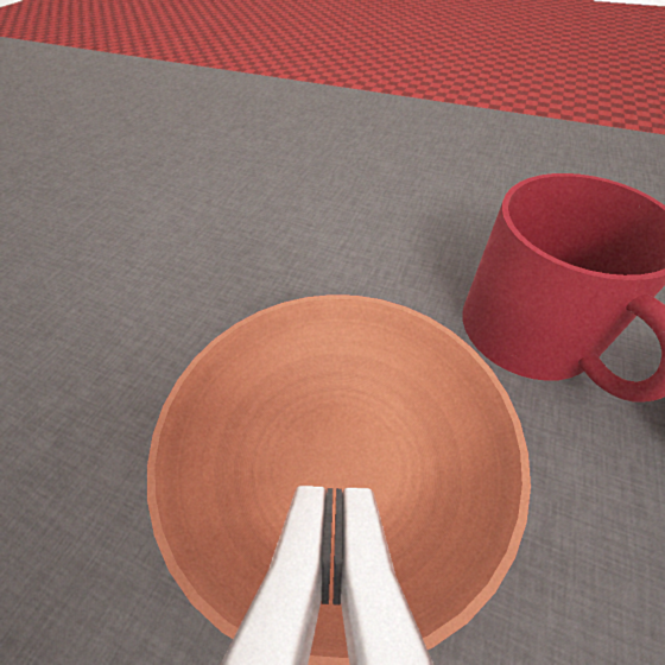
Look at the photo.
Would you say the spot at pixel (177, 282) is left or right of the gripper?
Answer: left
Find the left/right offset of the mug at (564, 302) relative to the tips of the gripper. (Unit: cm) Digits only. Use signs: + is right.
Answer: 10.6
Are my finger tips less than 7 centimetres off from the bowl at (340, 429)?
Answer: No
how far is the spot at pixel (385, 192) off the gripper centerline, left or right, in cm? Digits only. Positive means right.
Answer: 4.1
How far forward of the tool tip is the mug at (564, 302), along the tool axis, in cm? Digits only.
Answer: 8.4
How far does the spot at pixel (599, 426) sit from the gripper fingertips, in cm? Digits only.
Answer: 17.6
